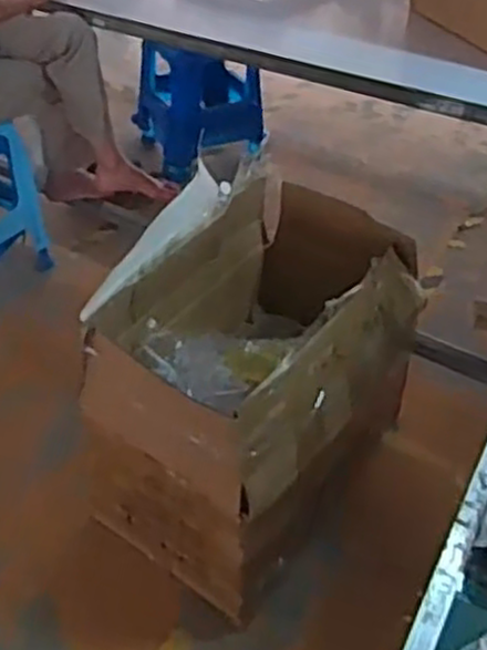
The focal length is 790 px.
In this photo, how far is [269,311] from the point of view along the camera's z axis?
1878 mm

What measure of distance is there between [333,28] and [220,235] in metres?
0.81

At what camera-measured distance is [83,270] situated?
228.5 centimetres

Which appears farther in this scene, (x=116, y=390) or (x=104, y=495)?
(x=104, y=495)

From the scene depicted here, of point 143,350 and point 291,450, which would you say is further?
point 143,350

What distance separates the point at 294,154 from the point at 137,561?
1.55 meters

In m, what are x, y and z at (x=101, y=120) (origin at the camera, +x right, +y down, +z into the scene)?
(-0.381, -0.545, 2.030)

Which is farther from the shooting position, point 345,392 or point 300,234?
point 300,234

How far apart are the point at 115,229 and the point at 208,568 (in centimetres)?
103.8

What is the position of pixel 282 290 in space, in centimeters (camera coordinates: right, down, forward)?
(8.7, -8.7, 183.4)

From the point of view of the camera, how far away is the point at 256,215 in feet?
5.88

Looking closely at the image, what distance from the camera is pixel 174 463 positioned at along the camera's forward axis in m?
1.38

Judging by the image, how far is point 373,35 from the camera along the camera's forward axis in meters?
2.15

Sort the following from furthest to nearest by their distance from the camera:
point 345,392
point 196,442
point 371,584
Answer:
1. point 371,584
2. point 345,392
3. point 196,442

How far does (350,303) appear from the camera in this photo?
1459 millimetres

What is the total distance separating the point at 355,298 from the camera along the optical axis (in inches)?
57.69

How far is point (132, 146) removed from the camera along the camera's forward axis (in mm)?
2893

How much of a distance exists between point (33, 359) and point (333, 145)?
52.37 inches

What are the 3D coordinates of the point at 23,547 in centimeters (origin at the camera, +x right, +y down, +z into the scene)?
(-40.8, 39.2, 156.7)

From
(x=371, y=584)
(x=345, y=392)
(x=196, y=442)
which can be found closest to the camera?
(x=196, y=442)

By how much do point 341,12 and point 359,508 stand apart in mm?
1263

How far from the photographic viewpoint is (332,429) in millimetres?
1465

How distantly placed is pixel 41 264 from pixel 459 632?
176.6cm
